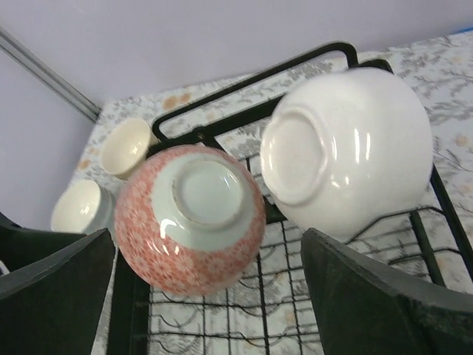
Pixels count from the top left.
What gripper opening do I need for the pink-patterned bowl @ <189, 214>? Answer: 100 mm.
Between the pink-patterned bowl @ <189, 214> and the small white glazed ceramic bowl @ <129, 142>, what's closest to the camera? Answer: The pink-patterned bowl.
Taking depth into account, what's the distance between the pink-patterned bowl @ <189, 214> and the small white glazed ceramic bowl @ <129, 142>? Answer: 458 mm.
